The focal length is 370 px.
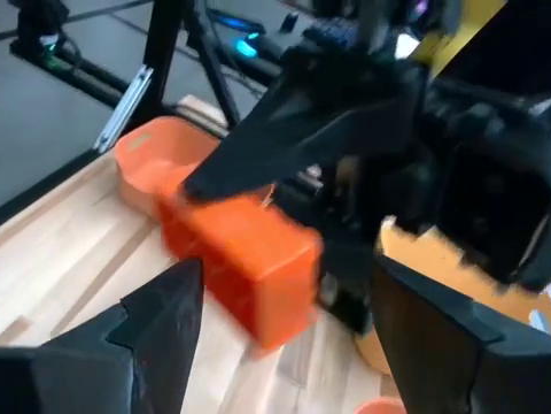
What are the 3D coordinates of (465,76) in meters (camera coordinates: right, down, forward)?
(0.094, -0.065, 0.191)

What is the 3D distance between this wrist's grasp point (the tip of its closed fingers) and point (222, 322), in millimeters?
360

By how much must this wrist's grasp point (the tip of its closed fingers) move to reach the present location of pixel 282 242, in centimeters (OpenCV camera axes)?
(0.0, -1.1, -1.3)

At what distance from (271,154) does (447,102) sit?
93 mm

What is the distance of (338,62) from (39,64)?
71.7cm

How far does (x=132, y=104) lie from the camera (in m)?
0.580

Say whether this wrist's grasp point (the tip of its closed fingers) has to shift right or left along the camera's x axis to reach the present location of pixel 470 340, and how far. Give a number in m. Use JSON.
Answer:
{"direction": "right", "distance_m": 0.030}

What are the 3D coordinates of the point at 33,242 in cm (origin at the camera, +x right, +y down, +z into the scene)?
(-28.3, 4.1, 41.0)

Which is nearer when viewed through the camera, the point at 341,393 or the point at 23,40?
the point at 341,393

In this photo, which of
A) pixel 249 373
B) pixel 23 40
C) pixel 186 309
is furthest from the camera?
pixel 23 40

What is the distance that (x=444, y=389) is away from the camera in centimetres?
7.1

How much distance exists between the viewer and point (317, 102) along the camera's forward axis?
5.47 inches

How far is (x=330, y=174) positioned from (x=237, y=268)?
0.338 feet

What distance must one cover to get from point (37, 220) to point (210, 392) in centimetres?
29.1

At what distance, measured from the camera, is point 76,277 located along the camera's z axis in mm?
403

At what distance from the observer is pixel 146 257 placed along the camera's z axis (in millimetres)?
461

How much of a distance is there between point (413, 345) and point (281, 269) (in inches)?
1.29

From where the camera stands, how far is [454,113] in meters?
0.158

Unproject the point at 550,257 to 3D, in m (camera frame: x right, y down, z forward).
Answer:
(0.096, 0.018, 0.137)

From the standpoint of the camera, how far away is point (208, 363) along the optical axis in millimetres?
398

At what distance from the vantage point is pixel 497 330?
6.5 cm

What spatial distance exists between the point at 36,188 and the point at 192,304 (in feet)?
1.571

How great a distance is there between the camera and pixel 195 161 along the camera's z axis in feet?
1.936

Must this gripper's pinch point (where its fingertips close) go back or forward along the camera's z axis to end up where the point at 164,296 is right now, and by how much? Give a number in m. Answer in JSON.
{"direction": "back", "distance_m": 0.033}

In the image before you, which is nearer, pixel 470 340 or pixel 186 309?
pixel 470 340

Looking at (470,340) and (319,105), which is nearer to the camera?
(470,340)

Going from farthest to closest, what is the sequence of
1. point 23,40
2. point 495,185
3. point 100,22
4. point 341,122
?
point 100,22
point 23,40
point 495,185
point 341,122
